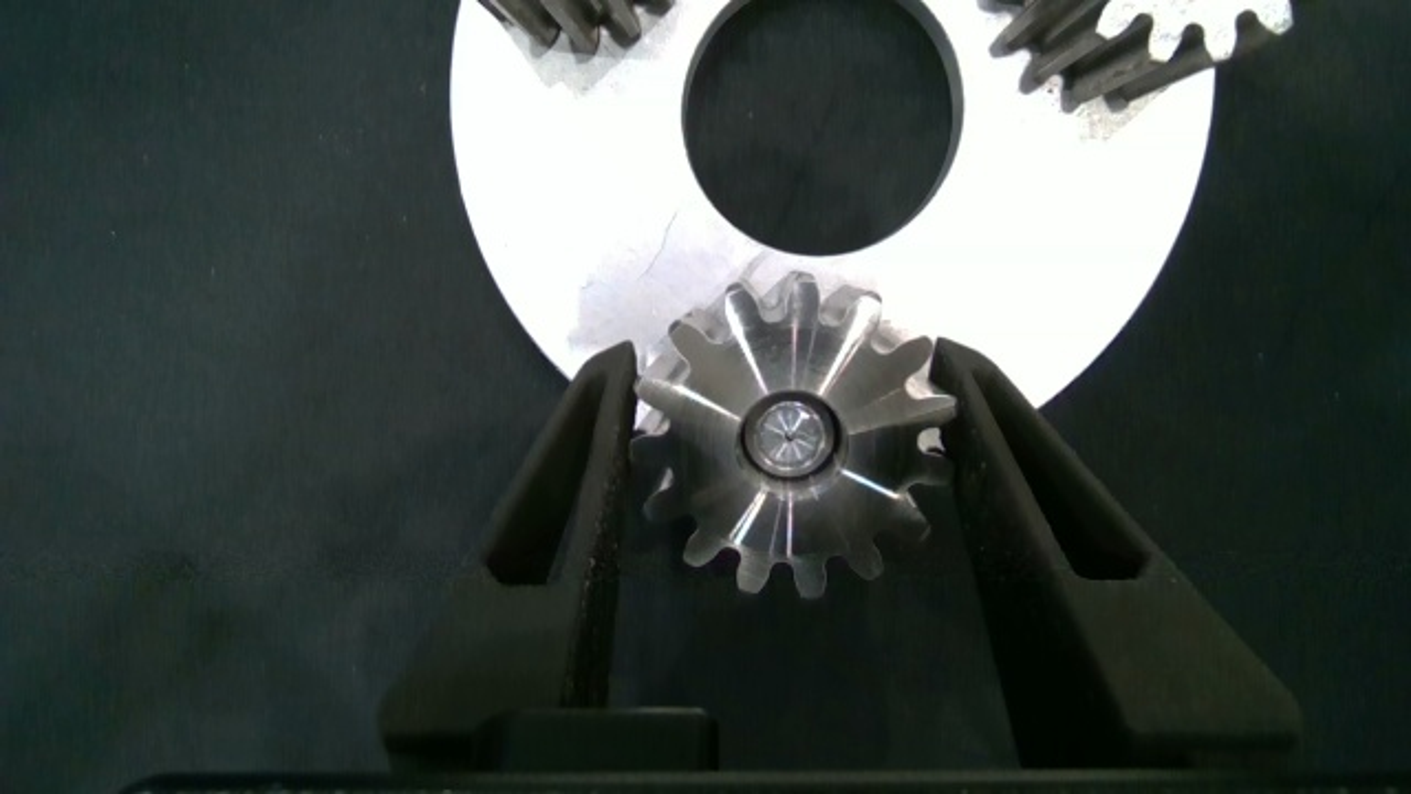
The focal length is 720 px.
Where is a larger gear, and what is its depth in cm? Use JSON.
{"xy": [796, 400], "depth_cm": 10.3}
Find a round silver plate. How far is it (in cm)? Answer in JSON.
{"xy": [1017, 272], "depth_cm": 13.0}
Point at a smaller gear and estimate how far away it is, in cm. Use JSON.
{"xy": [1125, 45], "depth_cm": 10.7}
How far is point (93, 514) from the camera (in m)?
0.16
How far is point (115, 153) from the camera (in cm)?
14.4
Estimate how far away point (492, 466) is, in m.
0.15
